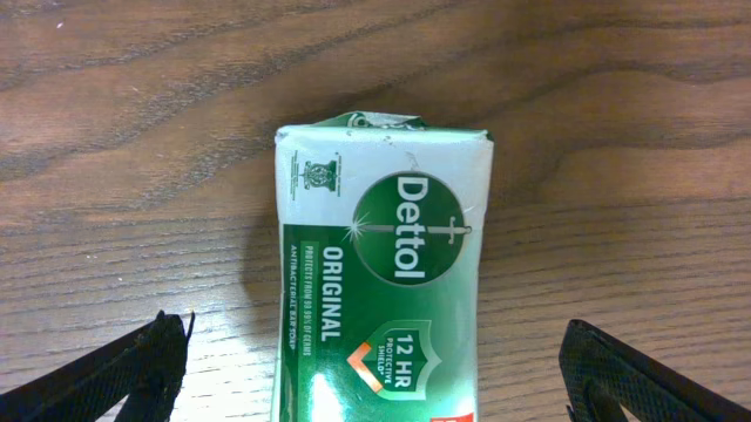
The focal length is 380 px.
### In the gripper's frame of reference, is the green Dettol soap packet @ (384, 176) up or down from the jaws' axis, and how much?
4.1 centimetres up

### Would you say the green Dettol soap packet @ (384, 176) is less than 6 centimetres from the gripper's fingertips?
Yes

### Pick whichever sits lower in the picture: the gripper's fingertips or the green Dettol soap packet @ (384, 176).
The gripper's fingertips

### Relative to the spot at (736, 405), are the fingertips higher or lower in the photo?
Higher

